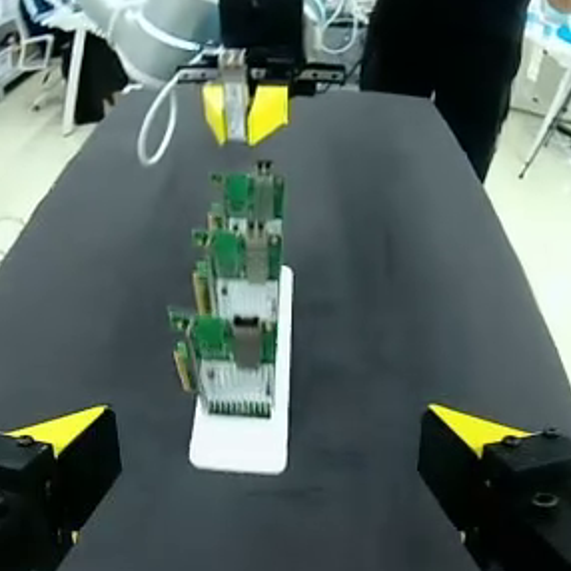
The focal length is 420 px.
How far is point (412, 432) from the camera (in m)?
0.34
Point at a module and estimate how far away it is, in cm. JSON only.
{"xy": [224, 350], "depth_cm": 25.4}
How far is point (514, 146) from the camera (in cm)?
236.5
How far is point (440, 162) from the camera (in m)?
0.64
